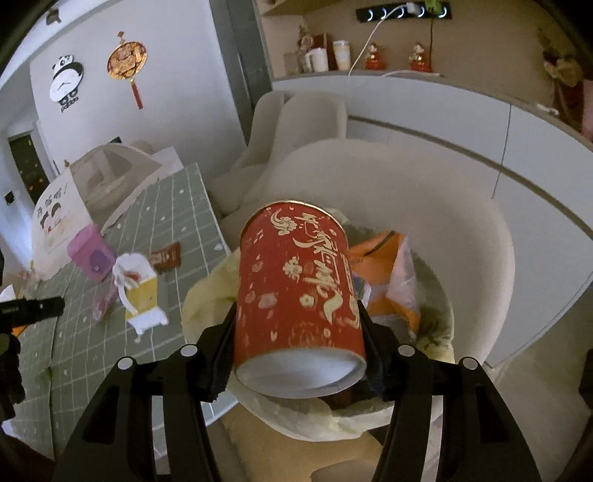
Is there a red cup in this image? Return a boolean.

True

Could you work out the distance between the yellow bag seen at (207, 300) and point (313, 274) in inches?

4.3

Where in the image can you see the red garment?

Red garment not found.

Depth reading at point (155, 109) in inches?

57.4

